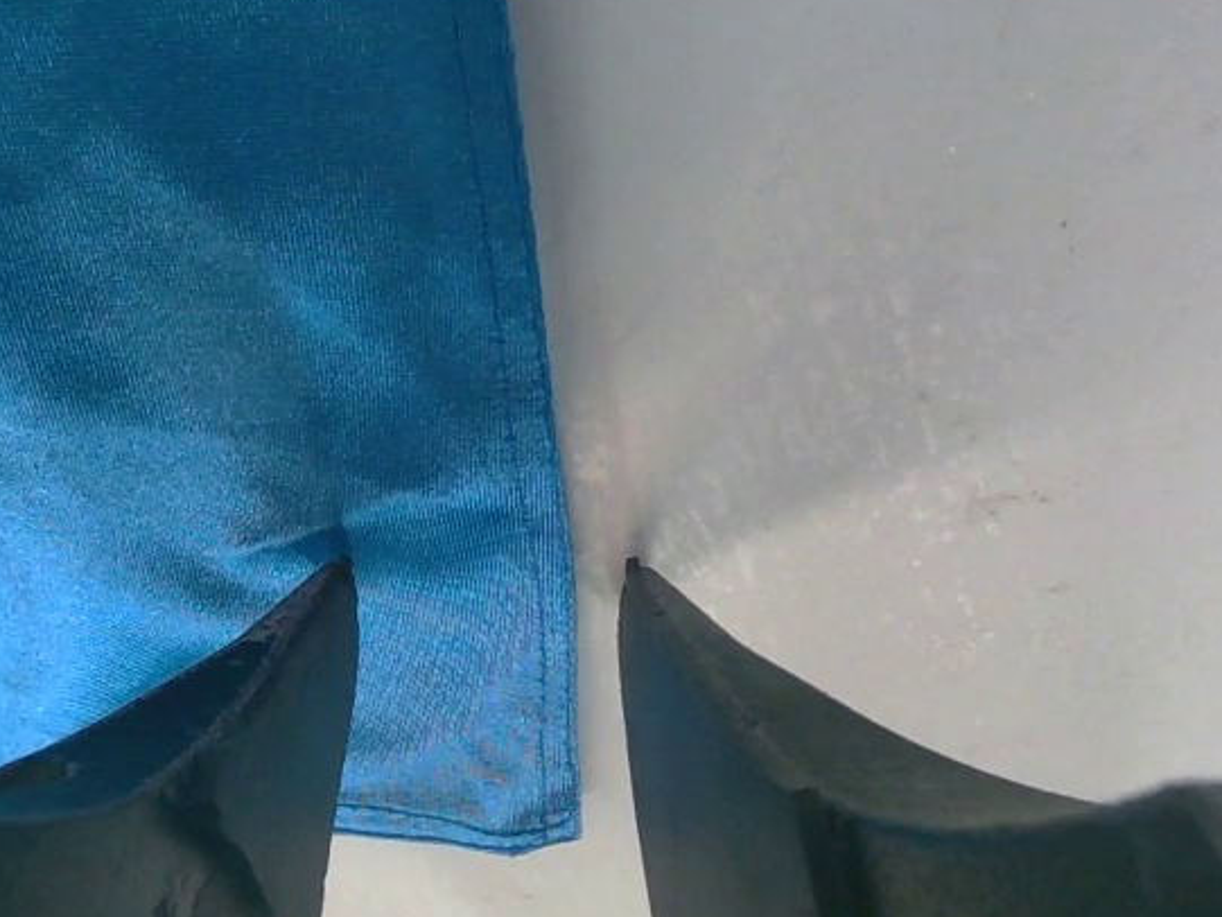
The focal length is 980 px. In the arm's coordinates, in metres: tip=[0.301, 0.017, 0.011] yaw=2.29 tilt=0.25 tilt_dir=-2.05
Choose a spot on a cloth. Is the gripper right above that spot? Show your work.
Cloth: pixel (39, 290)
Going straight down, the gripper lands at: (486, 577)
Error right in the image ≈ -0.057 m
Error up in the image ≈ 0.047 m
Image right, in the arm's axes = (cos(yaw), sin(yaw)) = (cos(2.29), sin(2.29)) = (-0.659, 0.752)
Image up, in the arm's axes = (-sin(yaw), cos(yaw)) = (-0.752, -0.659)
Move = error right × image right + error up × image up = -0.057 × (-0.659, 0.752) + 0.047 × (-0.752, -0.659) = (0.002, -0.074) m
Target = tip + move = (0.301, 0.017) + (0.002, -0.074) = (0.303, -0.057) m
Length of the move = √(0.002² + (-0.074)²) = 0.074 m
Lined up (within 0.02 m)? 0.074 ≥ 0.02, so no
